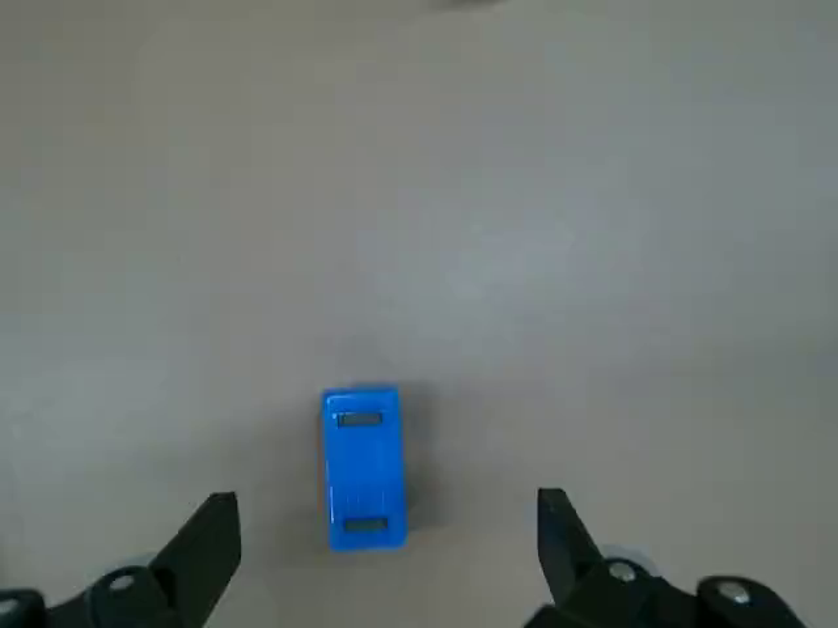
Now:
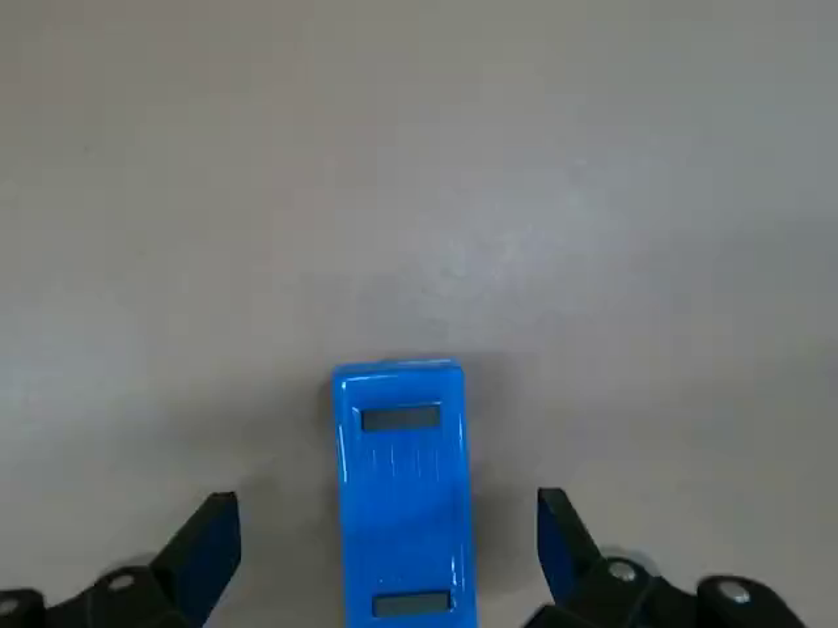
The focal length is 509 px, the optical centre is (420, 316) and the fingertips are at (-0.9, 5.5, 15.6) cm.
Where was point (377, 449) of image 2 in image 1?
[349, 439]
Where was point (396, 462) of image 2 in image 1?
[361, 449]
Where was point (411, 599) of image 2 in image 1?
[365, 523]
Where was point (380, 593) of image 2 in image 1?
[346, 518]
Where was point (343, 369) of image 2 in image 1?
[328, 391]
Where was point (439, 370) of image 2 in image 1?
[384, 391]
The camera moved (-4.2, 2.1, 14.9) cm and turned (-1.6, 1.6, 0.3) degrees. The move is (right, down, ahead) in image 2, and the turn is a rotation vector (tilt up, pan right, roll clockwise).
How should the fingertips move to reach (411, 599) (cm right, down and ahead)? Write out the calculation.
Match in image 1: (365, 523)
Lens distortion: small
With the camera's turn undone = (365, 523) rotated by (1.6, -1.6, -0.3) degrees = (352, 508)
Disparity in y = 508 − 599 = -91 px
Pixels from centre = 508 − 316 = 192 px
Depth = (focal length × move down − pixels from centre × move ahead) / disparity = (509 × 2.1 − 192 × 14.9) / (-91) = (1068.9 − 2860.8) / (-91) = -1791.9 / (-91) = 19.7 cm
Right of the camera ≈ -0.3 cm
Down from the camera ≈ 11.1 cm
From the fingertips = (right, down, depth) − fingertips = (-0.3, 11.1, 19.7) − (-0.9, 5.5, 15.6) = (0.6, 5.6, 4.1) cm
Would the fingertips close on that exact spot? no
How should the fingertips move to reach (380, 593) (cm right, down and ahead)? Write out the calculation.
Match in image 1: (346, 518)
Lens distortion: small
With the camera's turn undone = (346, 518) rotated by (1.6, -1.6, -0.3) degrees = (333, 503)
Disparity in y = 503 − 593 = -90 px
Pixels from centre = 503 − 316 = 187 px
Depth = (focal length × move down − pixels from centre × move ahead) / disparity = (509 × 2.1 − 187 × 14.9) / (-90) = (1068.9 − 2786.3) / (-90) = -1717.4 / (-90) = 19.1 cm
Right of the camera = (x − centre x) × depth / focal length = (380 − 420) × 19.1 / 509 = -1.5 cm
Down from the camera = (y − centre y) × depth / focal length = (593 − 316) × 19.1 / 509 = 10.4 cm
From the fingertips = (right, down, depth) − fingertips = (-1.5, 10.4, 19.1) − (-0.9, 5.5, 15.6) = (-0.6, 4.9, 3.5) cm
Would the fingertips close on that exact spot? no
